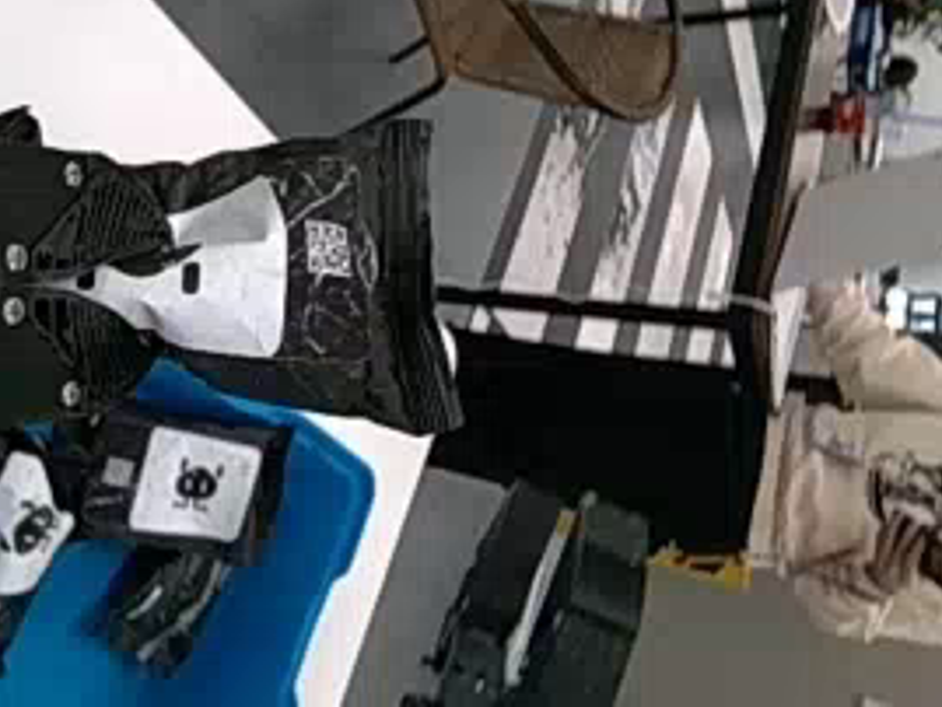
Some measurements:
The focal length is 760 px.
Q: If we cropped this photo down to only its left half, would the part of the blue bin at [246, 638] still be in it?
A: Yes.
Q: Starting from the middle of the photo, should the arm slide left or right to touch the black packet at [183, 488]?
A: Left.
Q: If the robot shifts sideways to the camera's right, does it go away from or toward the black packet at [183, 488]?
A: Away from.
